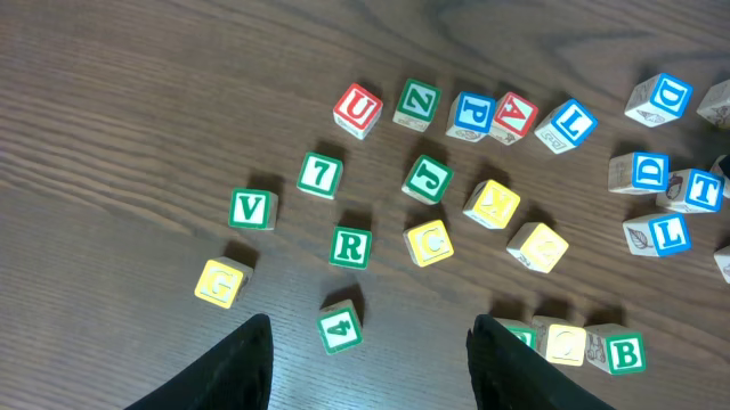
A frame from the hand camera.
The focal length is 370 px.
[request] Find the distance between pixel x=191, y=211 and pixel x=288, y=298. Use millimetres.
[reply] About 112 mm
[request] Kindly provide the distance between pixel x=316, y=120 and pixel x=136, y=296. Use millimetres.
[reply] About 215 mm
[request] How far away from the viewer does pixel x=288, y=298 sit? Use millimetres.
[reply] About 314 mm
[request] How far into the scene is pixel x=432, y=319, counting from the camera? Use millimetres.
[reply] About 317 mm
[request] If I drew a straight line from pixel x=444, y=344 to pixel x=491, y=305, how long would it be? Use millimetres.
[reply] About 52 mm
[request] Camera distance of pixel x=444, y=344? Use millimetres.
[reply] About 316 mm
